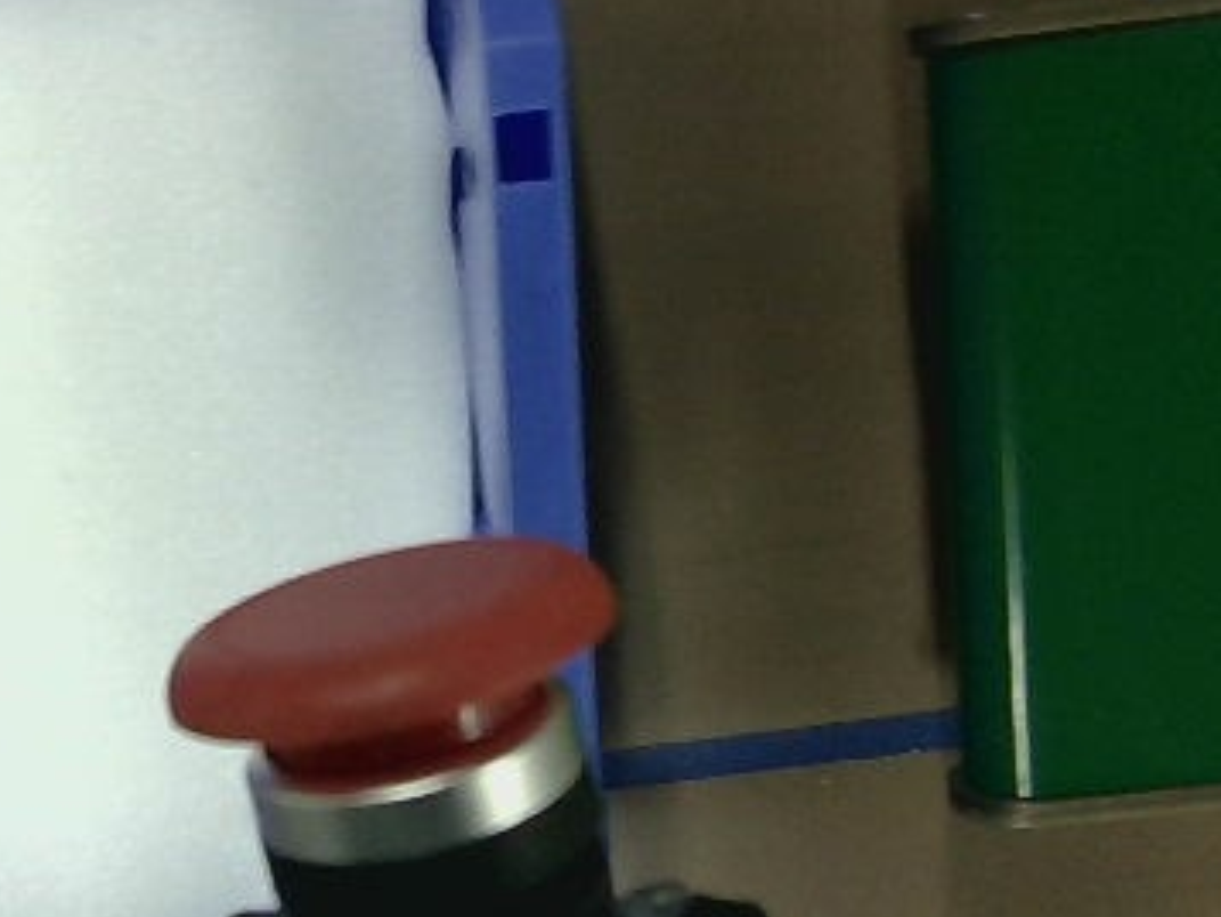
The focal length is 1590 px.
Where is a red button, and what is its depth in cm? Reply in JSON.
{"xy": [401, 662], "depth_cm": 12.4}
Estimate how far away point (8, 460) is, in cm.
35.2
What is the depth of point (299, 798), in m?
0.126
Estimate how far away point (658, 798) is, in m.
0.392
